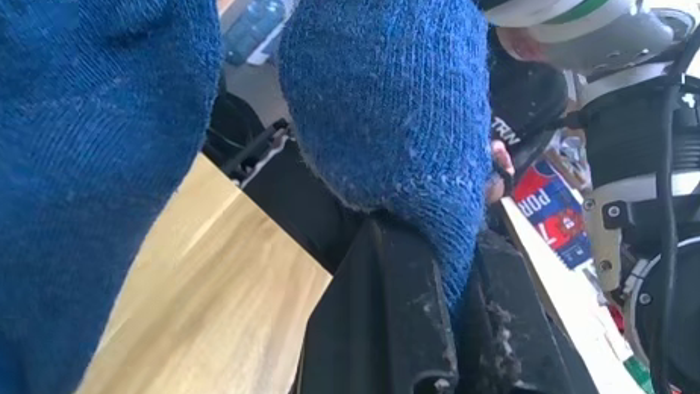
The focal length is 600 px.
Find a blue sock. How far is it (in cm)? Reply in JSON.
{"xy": [385, 46], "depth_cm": 8.9}
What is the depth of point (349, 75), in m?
0.09
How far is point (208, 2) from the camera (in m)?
0.12
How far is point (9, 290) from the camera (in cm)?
12.7
